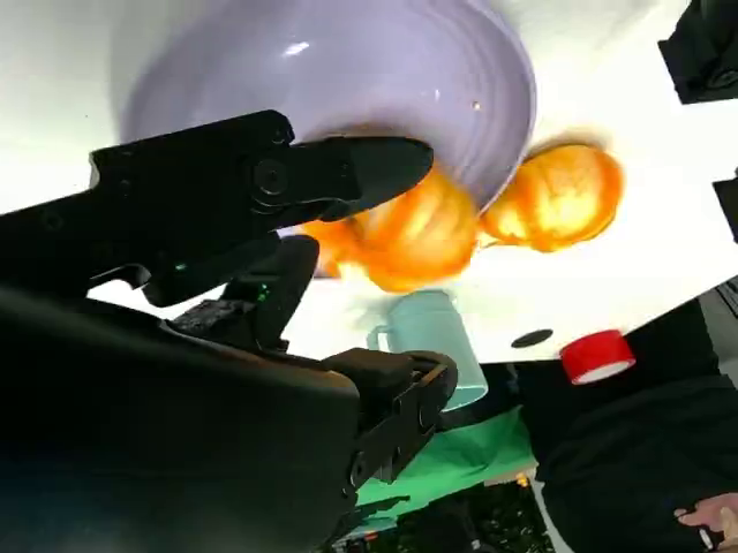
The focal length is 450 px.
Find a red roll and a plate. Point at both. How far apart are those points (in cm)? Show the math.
Red roll: at (597, 355), depth ~ 64.9 cm
Plate: at (346, 70), depth ~ 20.2 cm
Offset in the image plane ~ 39.6 cm
Depth offset = 64.9 - 20.2 = 44.7 cm
Straight-line distance = sqrt(offset in the image plane**2 + depth offset**2) = sqrt(39.6**2 + 44.7**2) = 59.7 cm
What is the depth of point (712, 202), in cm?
38.0
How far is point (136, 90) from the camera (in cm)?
19.3
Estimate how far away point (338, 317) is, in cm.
42.2
